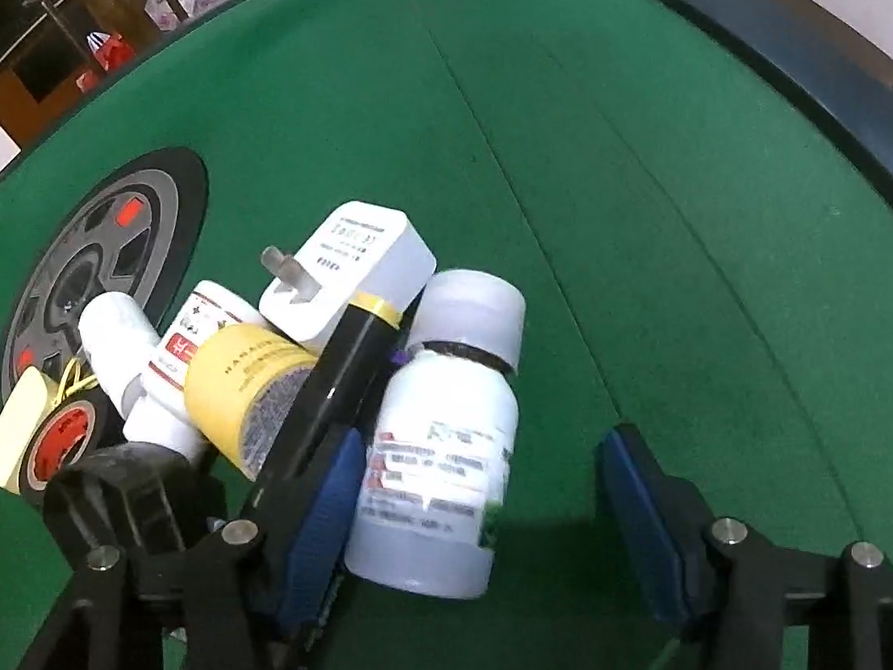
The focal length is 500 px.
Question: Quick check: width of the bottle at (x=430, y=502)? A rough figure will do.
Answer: about 31 millimetres

